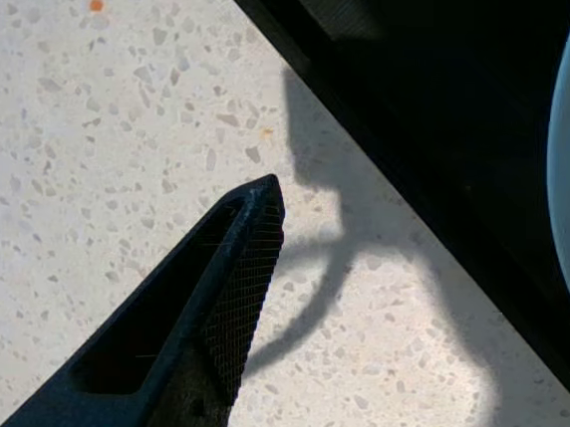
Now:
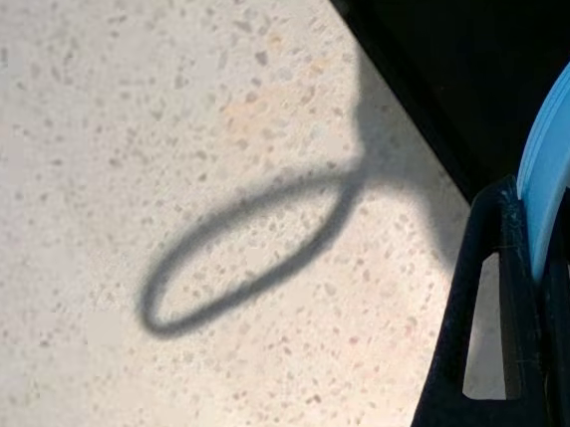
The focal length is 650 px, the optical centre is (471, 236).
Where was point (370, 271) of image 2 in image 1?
[404, 381]
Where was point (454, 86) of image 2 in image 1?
[480, 177]
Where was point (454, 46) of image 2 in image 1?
[475, 130]
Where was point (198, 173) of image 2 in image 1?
hidden
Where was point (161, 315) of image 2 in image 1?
out of view
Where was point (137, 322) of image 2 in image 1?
out of view
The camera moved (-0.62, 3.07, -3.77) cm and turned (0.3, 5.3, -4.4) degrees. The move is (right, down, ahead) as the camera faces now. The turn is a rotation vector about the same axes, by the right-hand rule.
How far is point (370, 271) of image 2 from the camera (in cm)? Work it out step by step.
In image 1: (404, 381)
Lens distortion: small
With the camera's turn undone = (404, 381) rotated by (-0.3, -5.3, 4.4) degrees = (331, 379)
Parallax in y = 379 - 271 = 108 px
Pixels from centre = 379 - 236 = 143 px
Depth = (focal length * move down - pixels from centre * move ahead) / parallax = (650 * 3.07 - 143 * (-3.77)) / 108 = (1995.5 - (-539.11)) / 108 = 2534.61 / 108 = 23.5 cm
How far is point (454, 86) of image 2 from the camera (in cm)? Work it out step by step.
In image 1: (480, 177)
Lens distortion: small
With the camera's turn undone = (480, 177) rotated by (-0.3, -5.3, 4.4) degrees = (424, 179)
Parallax in y = 179 - 86 = 93 px
Pixels from centre = 179 - 236 = -57 px
Depth = (focal length * move down - pixels from centre * move ahead) / parallax = (650 * 3.07 - (-57) * (-3.77)) / 93 = (1995.5 - 214.89) / 93 = 1780.61 / 93 = 19.1 cm
